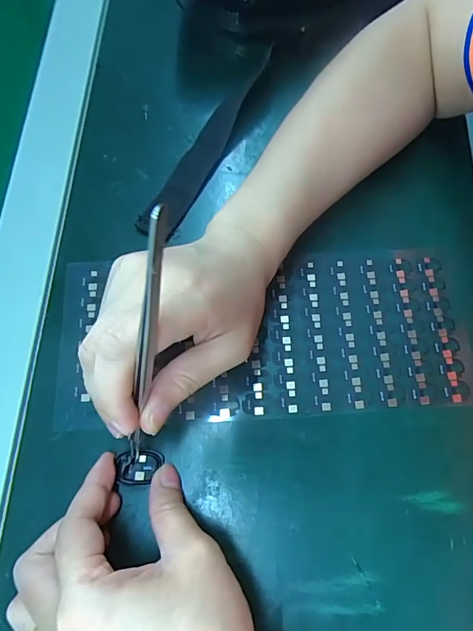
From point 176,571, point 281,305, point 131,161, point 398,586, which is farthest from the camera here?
point 131,161

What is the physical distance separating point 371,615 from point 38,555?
0.172 m

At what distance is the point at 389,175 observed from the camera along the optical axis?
29.8 centimetres

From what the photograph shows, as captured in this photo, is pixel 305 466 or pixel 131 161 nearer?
pixel 305 466

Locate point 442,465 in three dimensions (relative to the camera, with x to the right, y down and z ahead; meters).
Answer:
(0.123, 0.090, 0.228)

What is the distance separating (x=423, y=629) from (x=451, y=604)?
0.021 metres

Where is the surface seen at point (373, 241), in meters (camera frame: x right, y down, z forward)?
(0.098, -0.051, 0.287)

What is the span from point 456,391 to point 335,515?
0.357ft

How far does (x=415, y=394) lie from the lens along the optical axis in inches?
9.70

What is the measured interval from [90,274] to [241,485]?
0.556 ft

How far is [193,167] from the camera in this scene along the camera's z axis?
0.314m

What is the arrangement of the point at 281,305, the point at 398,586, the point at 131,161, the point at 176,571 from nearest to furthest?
1. the point at 176,571
2. the point at 398,586
3. the point at 281,305
4. the point at 131,161

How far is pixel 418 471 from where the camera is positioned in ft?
0.748

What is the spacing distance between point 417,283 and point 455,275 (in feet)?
0.091

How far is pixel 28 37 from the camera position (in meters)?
1.243

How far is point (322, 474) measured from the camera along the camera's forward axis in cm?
23.0

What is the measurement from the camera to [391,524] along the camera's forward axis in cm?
21.7

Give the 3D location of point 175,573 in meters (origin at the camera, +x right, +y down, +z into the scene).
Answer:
(-0.026, 0.111, 0.169)

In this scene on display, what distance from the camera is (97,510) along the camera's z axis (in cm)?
20.1

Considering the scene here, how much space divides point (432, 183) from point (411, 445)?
194mm

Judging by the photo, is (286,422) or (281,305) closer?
(286,422)

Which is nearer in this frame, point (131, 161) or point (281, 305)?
point (281, 305)

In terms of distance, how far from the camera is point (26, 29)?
122.3 cm
